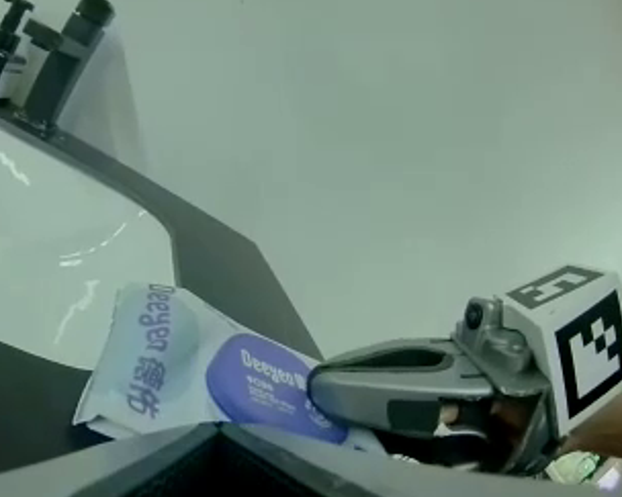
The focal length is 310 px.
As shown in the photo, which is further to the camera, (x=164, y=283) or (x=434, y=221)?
(x=434, y=221)

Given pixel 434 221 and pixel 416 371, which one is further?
pixel 434 221

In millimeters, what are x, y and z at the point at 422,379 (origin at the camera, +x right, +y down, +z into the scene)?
(63, 69, 165)

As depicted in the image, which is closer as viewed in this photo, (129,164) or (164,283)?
(164,283)

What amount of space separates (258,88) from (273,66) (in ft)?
0.136

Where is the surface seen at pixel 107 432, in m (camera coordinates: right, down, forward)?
(-0.074, 0.072, 0.089)

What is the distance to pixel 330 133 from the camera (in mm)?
544

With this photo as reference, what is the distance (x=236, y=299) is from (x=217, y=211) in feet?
0.814

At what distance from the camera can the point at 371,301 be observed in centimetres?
80.3

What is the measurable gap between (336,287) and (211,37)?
21.71 inches

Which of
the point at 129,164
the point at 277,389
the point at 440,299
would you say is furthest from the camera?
the point at 440,299

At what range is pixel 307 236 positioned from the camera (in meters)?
0.625

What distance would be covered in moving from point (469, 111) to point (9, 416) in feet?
2.710

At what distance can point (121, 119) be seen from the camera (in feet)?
1.253

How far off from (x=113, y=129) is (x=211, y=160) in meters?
0.161

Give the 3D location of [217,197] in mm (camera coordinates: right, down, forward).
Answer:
(-154, -89, 506)

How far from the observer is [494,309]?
0.628 ft

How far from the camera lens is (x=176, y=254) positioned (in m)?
0.296

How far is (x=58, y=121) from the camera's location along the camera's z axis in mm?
335

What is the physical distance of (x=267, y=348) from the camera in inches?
7.91

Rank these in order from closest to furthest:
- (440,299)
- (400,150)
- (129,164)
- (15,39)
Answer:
(15,39)
(129,164)
(400,150)
(440,299)

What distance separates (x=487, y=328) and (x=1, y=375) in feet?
0.836

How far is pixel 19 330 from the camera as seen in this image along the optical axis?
18.5 cm
